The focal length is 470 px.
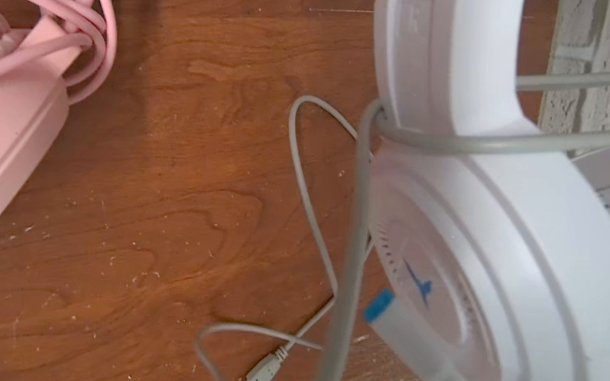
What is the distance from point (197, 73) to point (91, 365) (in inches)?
6.69

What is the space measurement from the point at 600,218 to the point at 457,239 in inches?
1.27

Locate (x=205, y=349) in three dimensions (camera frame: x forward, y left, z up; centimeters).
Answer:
(31.6, 6.8, -9.8)

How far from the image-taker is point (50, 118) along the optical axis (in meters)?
0.15

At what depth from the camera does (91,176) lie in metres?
0.24

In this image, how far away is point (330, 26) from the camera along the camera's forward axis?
0.30 m

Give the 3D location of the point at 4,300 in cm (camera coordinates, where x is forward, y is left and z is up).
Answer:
(23.4, 15.5, -5.2)

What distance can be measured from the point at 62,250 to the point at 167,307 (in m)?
0.07

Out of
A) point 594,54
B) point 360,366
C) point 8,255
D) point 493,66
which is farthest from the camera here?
point 594,54

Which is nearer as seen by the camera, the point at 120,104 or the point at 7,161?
the point at 7,161

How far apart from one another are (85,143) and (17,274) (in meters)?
0.07

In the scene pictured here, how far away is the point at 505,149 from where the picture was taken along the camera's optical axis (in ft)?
0.39

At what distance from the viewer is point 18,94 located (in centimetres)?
13.9

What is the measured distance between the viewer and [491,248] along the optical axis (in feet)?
0.40

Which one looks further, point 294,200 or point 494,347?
point 294,200

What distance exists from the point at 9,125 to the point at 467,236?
13.4cm

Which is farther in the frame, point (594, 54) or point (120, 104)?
point (594, 54)

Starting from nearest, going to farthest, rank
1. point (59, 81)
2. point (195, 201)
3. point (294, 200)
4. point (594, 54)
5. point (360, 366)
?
point (59, 81) < point (195, 201) < point (294, 200) < point (360, 366) < point (594, 54)

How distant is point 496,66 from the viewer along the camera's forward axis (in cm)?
11.9

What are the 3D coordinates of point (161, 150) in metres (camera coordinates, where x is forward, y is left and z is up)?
(0.259, 0.082, 0.021)

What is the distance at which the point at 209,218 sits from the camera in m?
0.29

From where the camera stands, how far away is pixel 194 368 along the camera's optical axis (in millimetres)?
315

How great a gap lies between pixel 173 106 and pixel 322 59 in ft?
0.34
